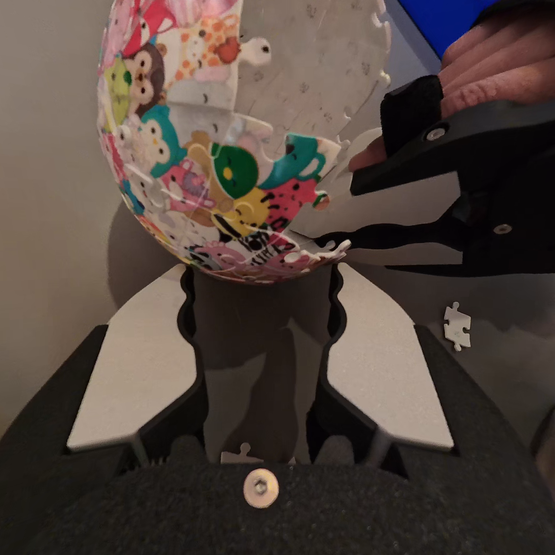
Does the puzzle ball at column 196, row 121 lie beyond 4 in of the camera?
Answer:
No.
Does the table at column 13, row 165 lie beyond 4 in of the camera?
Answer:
Yes.
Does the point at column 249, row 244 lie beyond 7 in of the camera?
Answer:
No.
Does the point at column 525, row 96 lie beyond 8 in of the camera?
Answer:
No.
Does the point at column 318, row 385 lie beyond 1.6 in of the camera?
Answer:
Yes.
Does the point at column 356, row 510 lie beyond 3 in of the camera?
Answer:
No.
